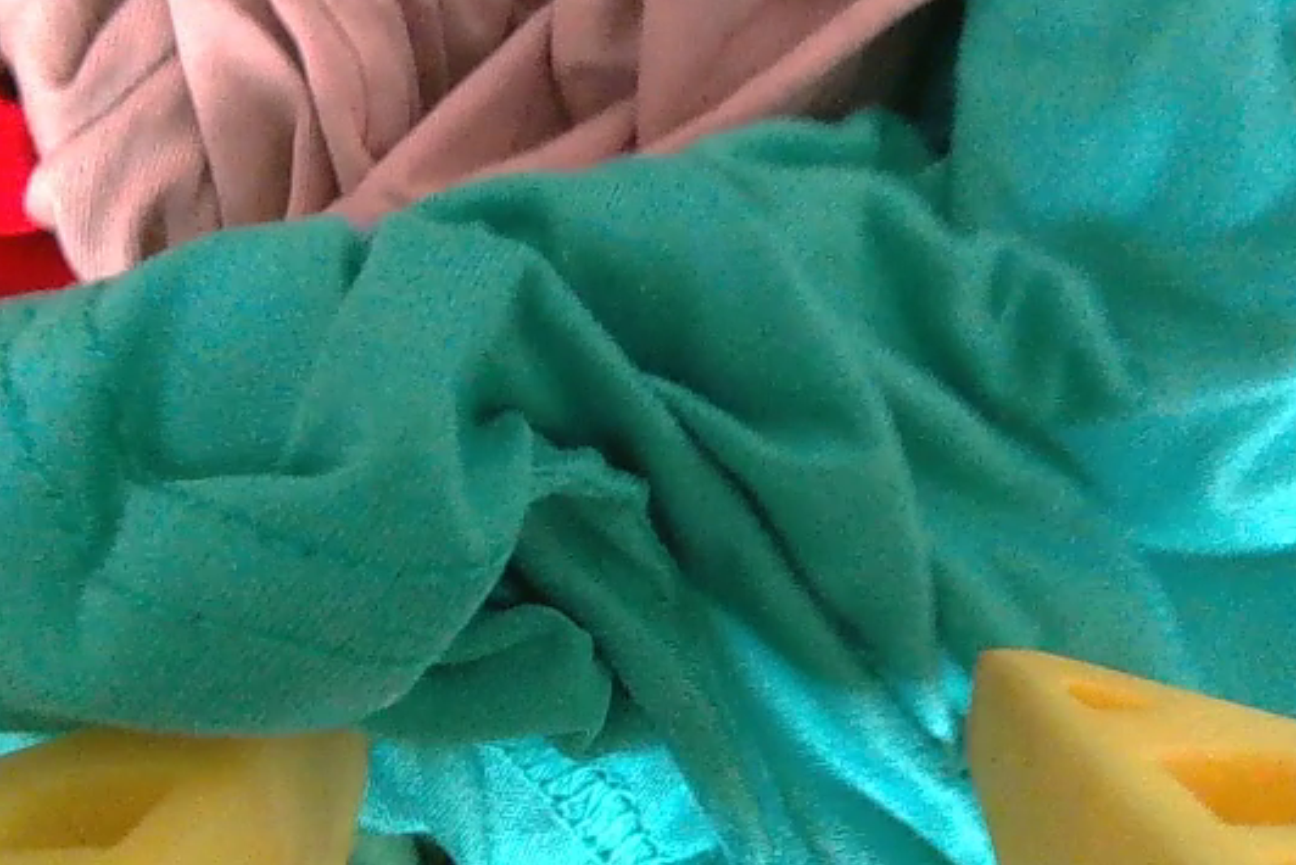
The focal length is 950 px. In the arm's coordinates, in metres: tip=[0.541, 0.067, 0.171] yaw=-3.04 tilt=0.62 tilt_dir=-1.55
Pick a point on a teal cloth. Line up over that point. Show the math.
Teal cloth: pixel (637, 488)
Where the gripper would land: (667, 697)
Offset right in the picture ~ -0.003 m
Offset up in the picture ~ 0.020 m
Picture right, in the arm's axes = (cos(yaw), sin(yaw)) = (cos(-3.04), sin(-3.04)) = (-0.995, -0.101)
Picture up, in the arm's axes = (-sin(yaw), cos(yaw)) = (0.101, -0.995)
Move = offset right * picture right + offset up * picture up = -0.003 * (-0.995, -0.101) + 0.020 * (0.101, -0.995) = (0.005, -0.020) m
New position = tip + move = (0.541, 0.067) + (0.005, -0.020) = (0.546, 0.047) m
Length of the move = sqrt(0.005**2 + (-0.020)**2) = 0.021 m
Lined up already (within 0.02 m)? 0.021 >= 0.02, so no
